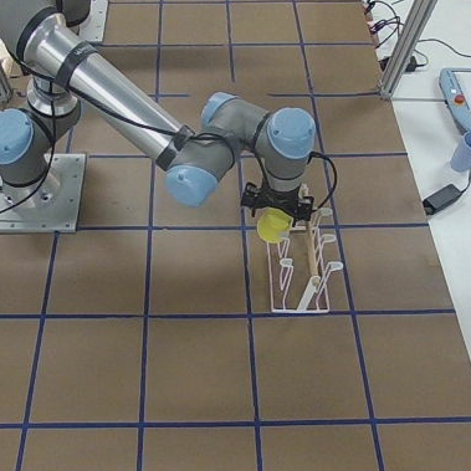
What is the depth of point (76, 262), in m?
1.13
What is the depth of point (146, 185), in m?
1.25
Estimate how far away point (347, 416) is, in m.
0.95
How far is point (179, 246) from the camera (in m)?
1.15
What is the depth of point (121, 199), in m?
1.23
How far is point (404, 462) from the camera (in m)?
0.91
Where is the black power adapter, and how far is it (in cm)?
(446, 194), 129.6 cm
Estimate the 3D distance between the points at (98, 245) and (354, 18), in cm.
122.9
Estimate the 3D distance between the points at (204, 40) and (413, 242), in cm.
95.3
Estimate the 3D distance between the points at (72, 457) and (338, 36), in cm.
149.8
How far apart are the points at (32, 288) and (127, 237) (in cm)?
25.9
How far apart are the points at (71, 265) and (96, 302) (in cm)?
12.0
